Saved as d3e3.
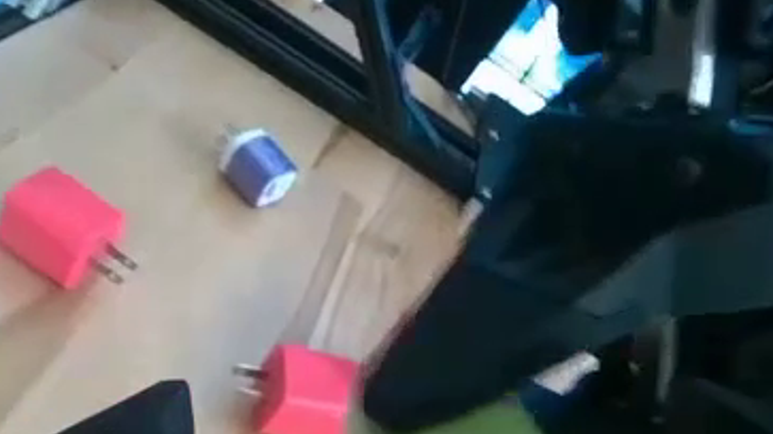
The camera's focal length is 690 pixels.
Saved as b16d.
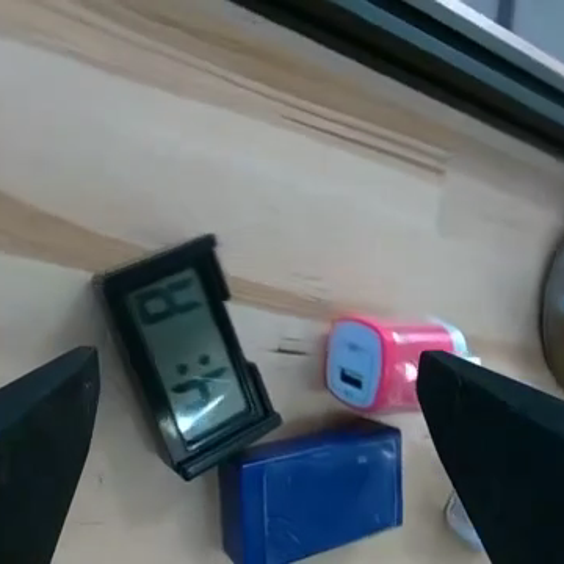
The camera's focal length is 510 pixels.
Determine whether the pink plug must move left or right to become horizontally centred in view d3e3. right
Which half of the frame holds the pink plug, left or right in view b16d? right
